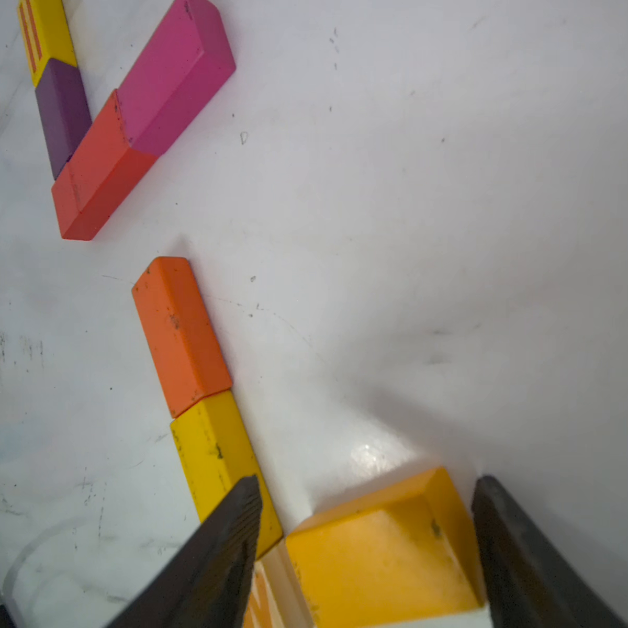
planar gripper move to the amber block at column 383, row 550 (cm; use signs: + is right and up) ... 0.5, -1.2
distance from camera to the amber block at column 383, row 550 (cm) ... 9.6
